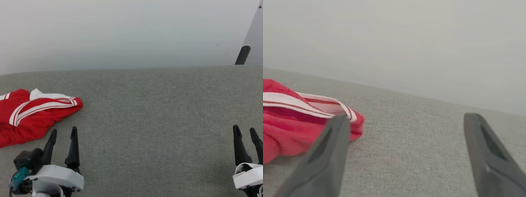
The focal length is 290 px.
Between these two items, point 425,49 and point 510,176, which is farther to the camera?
point 425,49

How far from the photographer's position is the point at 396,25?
1.700ft

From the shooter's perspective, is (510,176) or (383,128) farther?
(383,128)

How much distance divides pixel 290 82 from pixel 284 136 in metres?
0.166

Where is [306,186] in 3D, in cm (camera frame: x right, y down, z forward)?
(-2.1, 2.1, 7.1)

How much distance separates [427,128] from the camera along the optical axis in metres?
0.337

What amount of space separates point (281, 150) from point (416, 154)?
0.128 metres

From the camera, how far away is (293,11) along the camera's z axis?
0.499m

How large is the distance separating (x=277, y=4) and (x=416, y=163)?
37.7 cm

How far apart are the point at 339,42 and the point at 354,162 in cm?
30.8

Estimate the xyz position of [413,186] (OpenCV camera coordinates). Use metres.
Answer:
(0.018, 0.079, 0.265)

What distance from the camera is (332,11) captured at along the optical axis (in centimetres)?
50.1

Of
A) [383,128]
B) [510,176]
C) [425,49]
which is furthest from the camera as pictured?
[425,49]

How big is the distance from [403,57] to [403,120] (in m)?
0.236

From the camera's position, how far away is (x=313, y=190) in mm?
72

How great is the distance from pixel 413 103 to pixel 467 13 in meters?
0.237

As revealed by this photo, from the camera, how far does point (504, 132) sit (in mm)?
356

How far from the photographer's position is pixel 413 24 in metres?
0.518

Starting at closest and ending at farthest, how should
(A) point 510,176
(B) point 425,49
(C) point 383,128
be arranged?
(A) point 510,176
(C) point 383,128
(B) point 425,49

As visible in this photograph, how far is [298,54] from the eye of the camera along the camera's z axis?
0.541 meters

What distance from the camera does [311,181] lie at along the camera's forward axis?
0.073 metres

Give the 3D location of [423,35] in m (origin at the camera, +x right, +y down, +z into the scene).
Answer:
(0.055, -0.120, 0.530)
